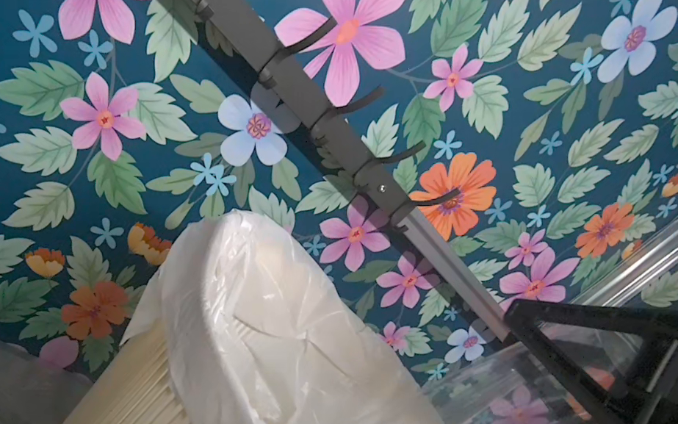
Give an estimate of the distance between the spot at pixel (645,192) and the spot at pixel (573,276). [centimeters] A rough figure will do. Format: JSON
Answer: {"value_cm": 14}
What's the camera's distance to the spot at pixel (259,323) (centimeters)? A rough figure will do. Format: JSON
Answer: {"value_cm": 38}
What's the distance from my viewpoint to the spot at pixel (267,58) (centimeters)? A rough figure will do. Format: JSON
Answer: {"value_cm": 44}
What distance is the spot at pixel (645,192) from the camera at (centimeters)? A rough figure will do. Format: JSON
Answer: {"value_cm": 79}
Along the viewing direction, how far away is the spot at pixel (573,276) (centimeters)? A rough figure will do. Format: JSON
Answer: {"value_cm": 84}
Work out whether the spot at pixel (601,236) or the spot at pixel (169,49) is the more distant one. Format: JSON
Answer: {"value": "spot at pixel (601,236)"}
